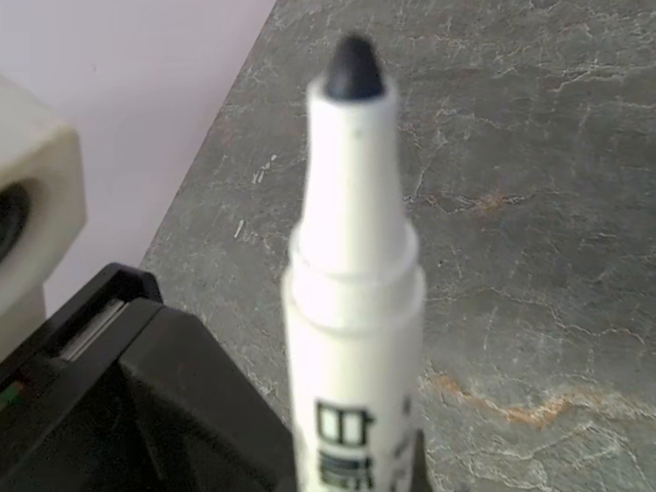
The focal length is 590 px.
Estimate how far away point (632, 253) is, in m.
0.277
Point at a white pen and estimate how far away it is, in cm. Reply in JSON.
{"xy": [352, 290], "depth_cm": 5.1}
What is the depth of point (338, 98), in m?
0.047
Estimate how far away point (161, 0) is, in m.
0.651
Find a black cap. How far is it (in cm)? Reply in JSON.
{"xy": [352, 74], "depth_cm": 4.7}
